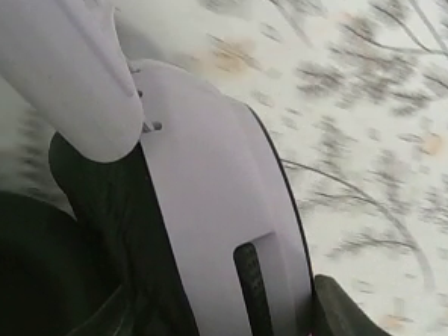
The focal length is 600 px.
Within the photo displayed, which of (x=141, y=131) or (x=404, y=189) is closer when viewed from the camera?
(x=141, y=131)

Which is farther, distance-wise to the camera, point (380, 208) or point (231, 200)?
point (380, 208)

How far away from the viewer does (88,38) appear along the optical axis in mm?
94

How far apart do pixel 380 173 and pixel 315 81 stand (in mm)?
52

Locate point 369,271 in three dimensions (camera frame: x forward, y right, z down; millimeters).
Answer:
(263, 66, 47)

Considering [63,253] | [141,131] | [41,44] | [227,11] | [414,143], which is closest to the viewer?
[41,44]

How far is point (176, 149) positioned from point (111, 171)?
0.013 meters

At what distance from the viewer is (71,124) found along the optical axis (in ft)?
0.325

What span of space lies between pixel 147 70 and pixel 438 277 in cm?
20.7

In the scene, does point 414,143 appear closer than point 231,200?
No

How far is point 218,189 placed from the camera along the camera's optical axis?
0.117 metres

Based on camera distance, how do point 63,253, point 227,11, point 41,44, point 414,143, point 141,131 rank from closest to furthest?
point 41,44 < point 141,131 < point 63,253 < point 227,11 < point 414,143

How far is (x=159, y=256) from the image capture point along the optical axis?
0.110 m

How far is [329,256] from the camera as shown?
25.4 cm

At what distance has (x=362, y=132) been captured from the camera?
0.236 m

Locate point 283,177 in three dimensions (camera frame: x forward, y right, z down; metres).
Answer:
(0.131, 0.013, 0.002)

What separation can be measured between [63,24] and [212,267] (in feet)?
0.165

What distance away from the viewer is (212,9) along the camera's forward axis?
20.2 centimetres

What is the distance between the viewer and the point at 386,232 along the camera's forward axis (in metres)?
0.258

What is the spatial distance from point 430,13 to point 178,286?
166mm

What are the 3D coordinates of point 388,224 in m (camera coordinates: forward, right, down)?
(0.257, 0.072, 0.025)

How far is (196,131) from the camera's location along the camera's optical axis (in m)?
0.118
